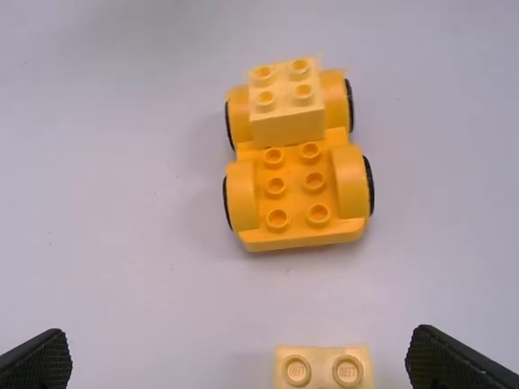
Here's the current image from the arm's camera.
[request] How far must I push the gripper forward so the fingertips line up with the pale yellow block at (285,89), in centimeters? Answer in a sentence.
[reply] The along-axis distance from the fingertips to the pale yellow block at (285,89) works out to 9.6 centimeters.
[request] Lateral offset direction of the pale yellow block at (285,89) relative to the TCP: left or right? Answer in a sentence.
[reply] To grasp the pale yellow block at (285,89), the jaws have to slide right.
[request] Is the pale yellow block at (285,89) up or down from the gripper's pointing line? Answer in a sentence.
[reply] In the gripper's own frame, the vertical direction toward the pale yellow block at (285,89) is up.
